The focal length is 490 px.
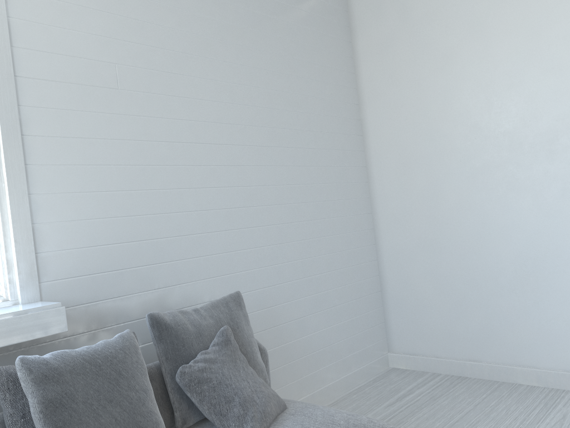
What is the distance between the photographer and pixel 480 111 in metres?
3.92

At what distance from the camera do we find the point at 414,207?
172 inches

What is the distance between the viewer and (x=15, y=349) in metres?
2.35

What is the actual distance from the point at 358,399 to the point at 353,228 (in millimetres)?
1452

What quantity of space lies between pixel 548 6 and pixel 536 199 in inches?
54.4

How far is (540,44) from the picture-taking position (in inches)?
141

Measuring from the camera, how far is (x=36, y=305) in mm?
2263

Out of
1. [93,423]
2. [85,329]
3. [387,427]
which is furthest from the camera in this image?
[85,329]

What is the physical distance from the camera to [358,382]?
14.0 ft

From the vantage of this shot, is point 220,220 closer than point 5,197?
No

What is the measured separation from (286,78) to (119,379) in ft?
8.90

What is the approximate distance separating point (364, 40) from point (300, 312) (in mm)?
2576

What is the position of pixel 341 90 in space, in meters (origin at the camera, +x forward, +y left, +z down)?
(4.49, -0.51, -1.21)

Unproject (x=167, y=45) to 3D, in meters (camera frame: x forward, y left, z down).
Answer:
(3.14, 0.75, -1.13)

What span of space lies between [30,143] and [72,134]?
0.22m

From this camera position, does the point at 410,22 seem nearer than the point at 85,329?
No

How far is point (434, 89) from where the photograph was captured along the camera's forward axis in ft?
13.6

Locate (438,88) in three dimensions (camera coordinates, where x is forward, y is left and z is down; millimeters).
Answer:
(4133, -1289, -1126)

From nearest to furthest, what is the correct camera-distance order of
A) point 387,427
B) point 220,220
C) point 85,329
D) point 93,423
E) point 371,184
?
point 93,423, point 387,427, point 85,329, point 220,220, point 371,184

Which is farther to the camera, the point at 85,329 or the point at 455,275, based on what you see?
the point at 455,275

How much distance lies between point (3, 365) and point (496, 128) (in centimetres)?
362

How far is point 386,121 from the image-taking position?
4491 millimetres

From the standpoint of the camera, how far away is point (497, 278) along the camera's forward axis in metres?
3.93
